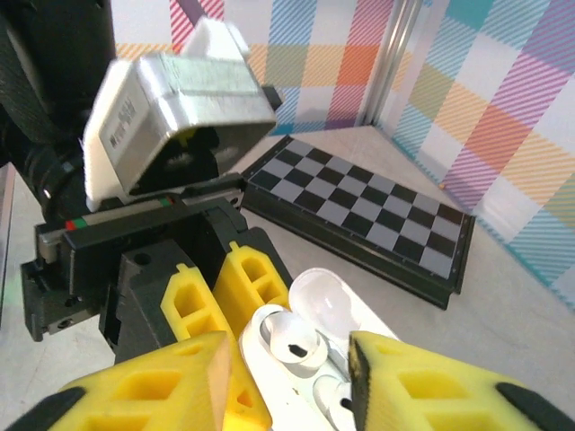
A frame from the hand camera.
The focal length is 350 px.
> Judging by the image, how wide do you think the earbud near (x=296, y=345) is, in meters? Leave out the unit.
0.014
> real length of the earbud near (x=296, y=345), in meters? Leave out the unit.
0.023
